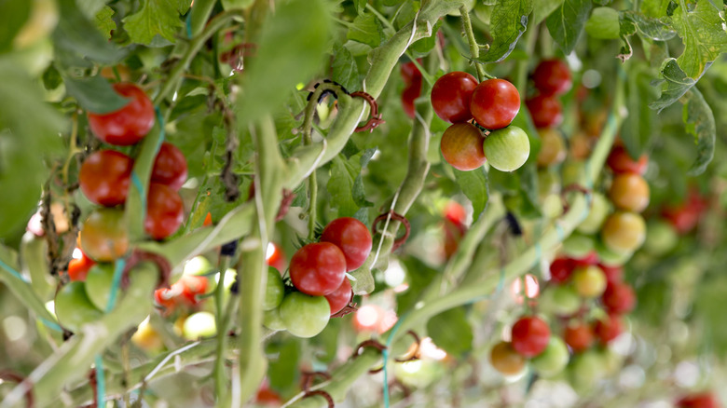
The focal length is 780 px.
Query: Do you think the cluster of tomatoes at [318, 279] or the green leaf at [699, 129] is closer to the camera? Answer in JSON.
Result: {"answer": "cluster of tomatoes"}
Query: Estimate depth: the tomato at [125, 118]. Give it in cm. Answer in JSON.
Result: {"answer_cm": 64.6}
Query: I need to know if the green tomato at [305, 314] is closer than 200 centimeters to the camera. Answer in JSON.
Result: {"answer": true}
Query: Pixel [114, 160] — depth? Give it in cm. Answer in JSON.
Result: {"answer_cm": 65.4}
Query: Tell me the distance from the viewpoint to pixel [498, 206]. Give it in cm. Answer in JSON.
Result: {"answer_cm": 113.6}
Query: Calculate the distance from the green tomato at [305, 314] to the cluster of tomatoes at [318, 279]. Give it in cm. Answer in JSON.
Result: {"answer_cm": 3.7}
